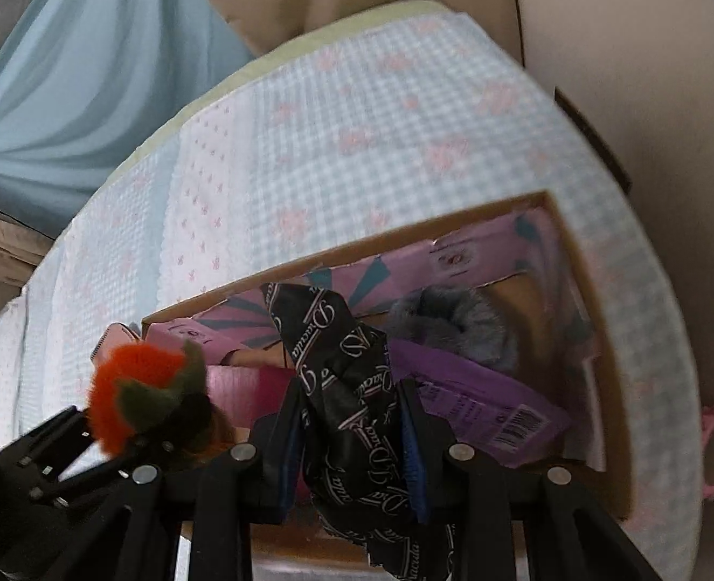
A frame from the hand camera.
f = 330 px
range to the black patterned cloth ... 10.1 centimetres
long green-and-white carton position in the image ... Not in this picture
